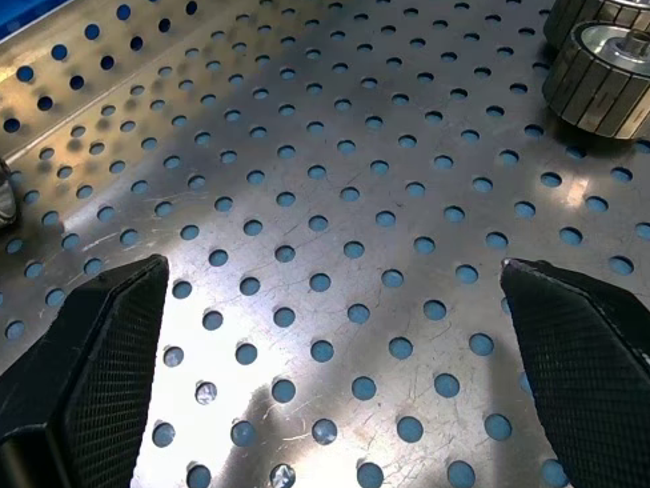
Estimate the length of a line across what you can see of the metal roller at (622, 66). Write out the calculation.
Physical span ~ 3.4 cm
Edge pixels: (590, 131), (640, 31)
Span in the image = sqrt((640 - 590)**2 + (131 - 31)**2) = 112 px
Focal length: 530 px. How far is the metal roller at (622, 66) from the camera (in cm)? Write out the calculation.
Distance = focal length * physical span / span in the image = 530 * 3.4 / 112 = 16.1 cm
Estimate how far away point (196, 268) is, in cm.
16.4
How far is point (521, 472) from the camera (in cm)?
12.1
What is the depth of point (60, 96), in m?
0.201
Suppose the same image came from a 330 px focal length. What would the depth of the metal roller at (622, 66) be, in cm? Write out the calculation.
Distance = focal length * physical span / span in the image = 330 * 3.4 / 112 = 10.0 cm
